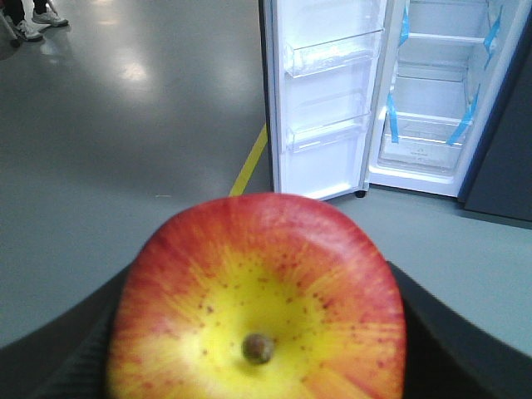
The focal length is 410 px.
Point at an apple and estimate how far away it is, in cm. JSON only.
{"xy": [259, 295], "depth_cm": 8.7}
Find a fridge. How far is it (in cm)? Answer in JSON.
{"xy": [383, 87], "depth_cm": 137.8}
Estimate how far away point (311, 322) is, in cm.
8.5
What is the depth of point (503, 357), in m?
0.07
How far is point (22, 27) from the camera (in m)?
2.96
